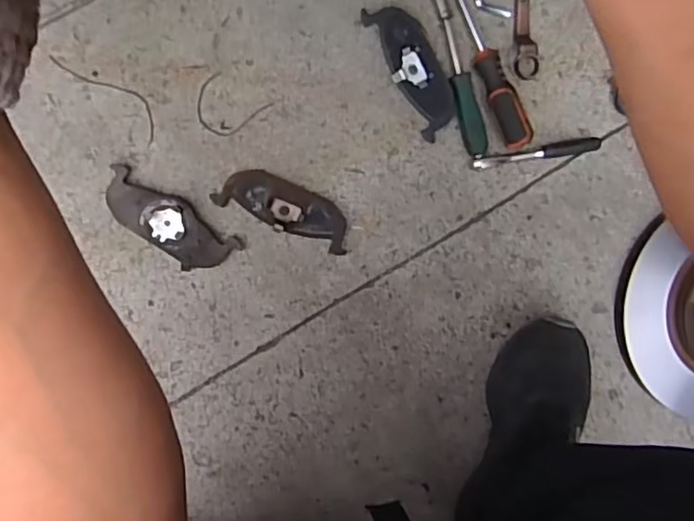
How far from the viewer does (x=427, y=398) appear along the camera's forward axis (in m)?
0.688

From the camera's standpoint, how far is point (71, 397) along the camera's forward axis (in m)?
0.243

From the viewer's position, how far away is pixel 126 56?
2.003 feet

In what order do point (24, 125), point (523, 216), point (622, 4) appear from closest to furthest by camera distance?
point (622, 4), point (24, 125), point (523, 216)

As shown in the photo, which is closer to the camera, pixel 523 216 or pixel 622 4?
pixel 622 4

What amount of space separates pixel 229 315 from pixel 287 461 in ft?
0.570

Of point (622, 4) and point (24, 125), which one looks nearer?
point (622, 4)

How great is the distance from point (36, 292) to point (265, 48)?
1.495 feet

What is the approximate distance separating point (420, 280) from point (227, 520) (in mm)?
335

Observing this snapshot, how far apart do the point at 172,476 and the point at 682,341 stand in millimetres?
591

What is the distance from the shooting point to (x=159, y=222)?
0.619 m

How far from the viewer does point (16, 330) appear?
0.731 feet

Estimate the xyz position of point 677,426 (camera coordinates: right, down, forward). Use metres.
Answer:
(0.395, 0.199, 0.729)

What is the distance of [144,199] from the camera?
2.039ft

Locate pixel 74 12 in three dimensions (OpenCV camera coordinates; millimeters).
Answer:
(-259, -235, 601)

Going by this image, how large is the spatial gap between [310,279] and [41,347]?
42.9cm

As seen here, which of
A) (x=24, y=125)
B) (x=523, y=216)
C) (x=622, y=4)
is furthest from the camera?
(x=523, y=216)

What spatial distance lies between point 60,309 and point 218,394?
0.447 metres

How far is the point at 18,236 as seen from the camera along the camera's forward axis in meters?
0.214

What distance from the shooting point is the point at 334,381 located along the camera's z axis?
2.202ft

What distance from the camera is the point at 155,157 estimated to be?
62.5 centimetres

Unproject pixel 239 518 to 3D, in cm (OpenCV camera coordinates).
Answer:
(-11.7, 28.1, 68.2)
